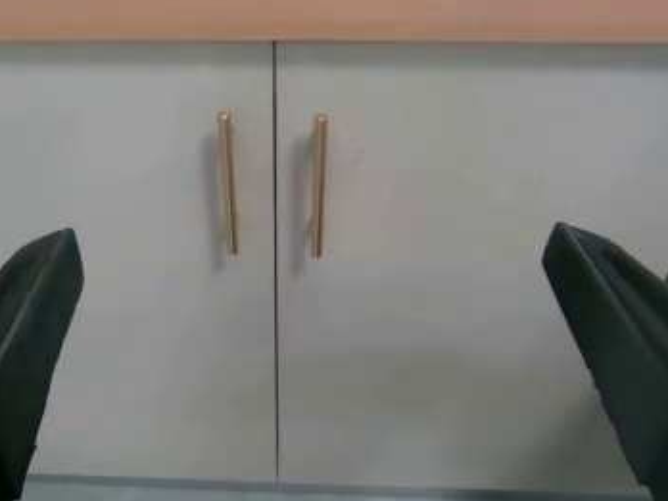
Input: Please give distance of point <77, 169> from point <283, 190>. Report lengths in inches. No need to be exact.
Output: roughly 8 in
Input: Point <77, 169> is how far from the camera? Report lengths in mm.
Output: roughly 567 mm
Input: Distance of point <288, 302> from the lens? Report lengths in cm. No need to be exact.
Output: roughly 68 cm
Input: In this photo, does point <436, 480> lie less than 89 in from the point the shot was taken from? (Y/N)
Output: Y
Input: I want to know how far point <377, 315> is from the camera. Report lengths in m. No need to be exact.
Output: roughly 0.70 m
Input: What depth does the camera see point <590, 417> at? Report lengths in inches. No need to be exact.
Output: roughly 33 in
